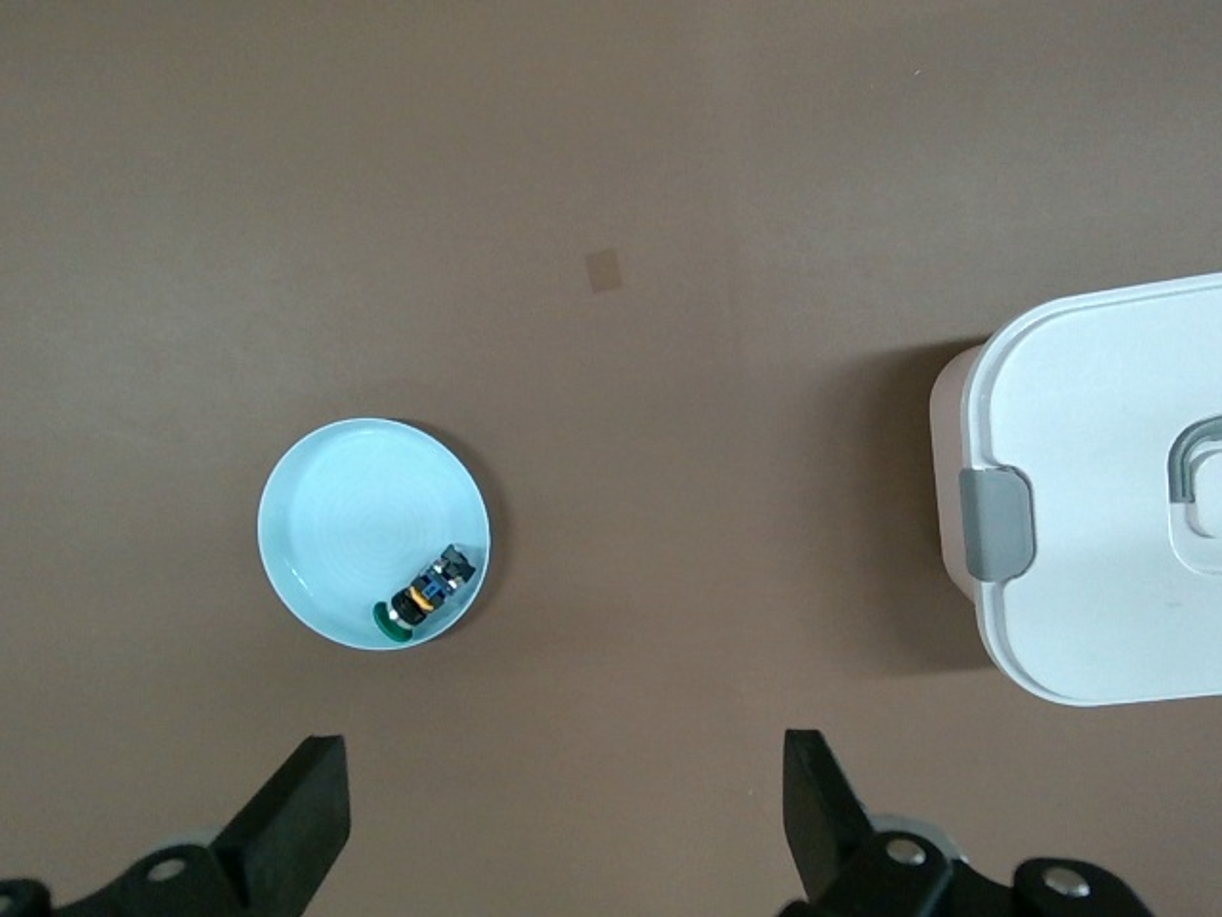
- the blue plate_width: 7.3 in
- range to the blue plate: 23.3 in
